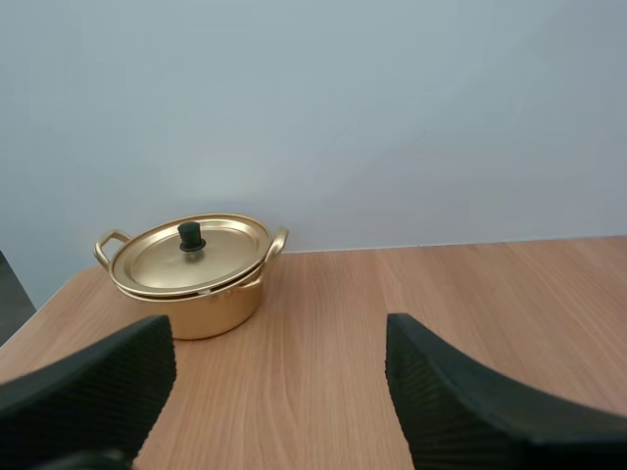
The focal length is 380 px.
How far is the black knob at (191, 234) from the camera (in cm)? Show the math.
Actual size ≈ 3.2 cm
Edge pixels: (190, 222), (193, 252)
Size in pixels = sqrt((193 - 190)^2 + (252 - 222)^2) = 30 px
Depth = focal length * actual size / size in pixels = 380 * 3.2 / 30 = 40.5 cm
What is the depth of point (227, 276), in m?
0.36
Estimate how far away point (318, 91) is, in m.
0.43
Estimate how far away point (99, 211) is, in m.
0.51
